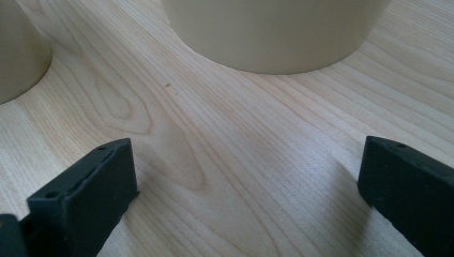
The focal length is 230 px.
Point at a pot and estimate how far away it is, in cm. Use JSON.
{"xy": [273, 32], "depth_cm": 10.1}
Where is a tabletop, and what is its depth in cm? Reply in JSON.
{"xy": [225, 140], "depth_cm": 10.5}
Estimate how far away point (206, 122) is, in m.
0.110
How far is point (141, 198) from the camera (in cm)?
9.4
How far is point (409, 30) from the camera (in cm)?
13.9
